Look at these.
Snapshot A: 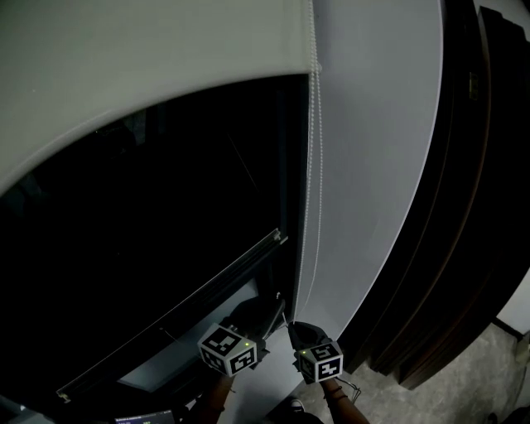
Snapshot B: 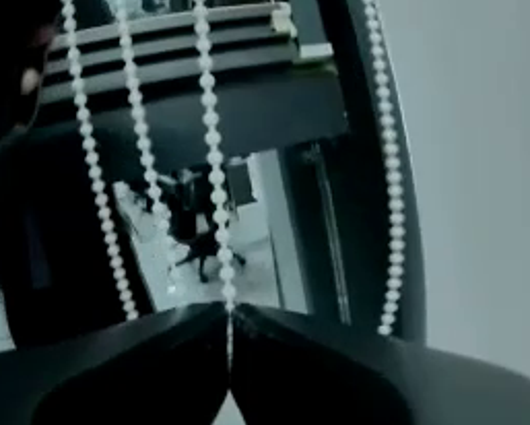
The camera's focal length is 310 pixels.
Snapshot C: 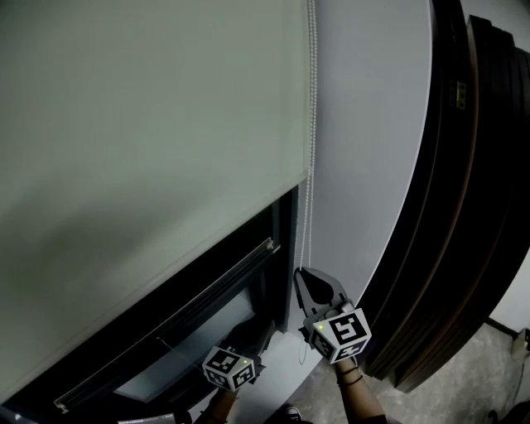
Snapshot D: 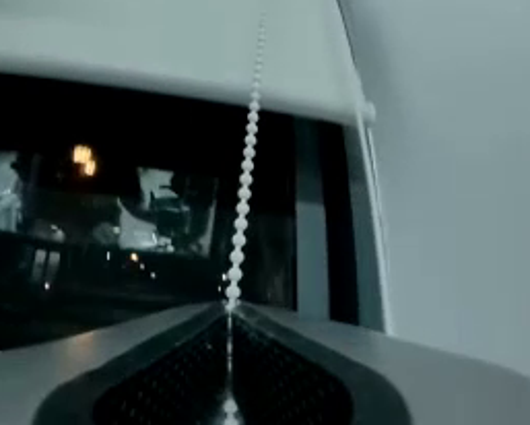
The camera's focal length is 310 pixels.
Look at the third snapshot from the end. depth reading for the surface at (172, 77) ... 8.9 in
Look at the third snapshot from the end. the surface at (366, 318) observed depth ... 15.0 in
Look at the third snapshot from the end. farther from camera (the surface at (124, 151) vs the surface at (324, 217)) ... the surface at (324, 217)
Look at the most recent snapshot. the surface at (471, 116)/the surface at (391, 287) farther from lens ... the surface at (391, 287)
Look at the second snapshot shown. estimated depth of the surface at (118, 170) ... 9.4 in
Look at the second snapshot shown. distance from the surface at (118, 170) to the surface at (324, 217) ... 10.4 in
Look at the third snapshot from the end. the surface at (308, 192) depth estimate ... 17.1 in
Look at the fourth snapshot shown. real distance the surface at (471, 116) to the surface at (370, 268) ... 5.6 in
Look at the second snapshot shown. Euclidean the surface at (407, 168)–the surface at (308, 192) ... 7.1 in
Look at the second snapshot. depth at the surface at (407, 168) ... 10.5 in
